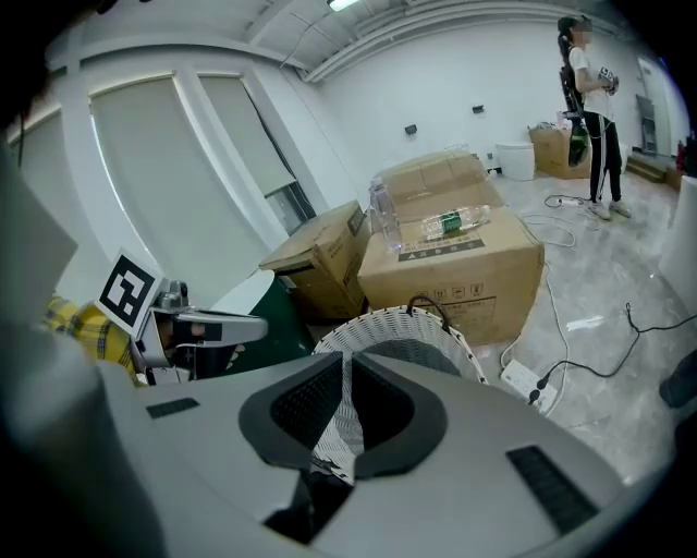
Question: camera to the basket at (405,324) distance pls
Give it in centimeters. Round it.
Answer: Roughly 40 centimeters from the viewpoint.

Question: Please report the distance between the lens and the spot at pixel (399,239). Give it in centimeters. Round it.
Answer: Its depth is about 52 centimeters.

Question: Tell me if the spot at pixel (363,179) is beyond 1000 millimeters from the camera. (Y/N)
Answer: Y

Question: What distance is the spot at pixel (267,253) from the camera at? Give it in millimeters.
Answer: Approximately 1309 millimeters.

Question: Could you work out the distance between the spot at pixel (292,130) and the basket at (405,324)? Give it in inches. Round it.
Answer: Roughly 82 inches.

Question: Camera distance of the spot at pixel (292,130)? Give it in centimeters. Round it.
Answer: Close to 137 centimeters.

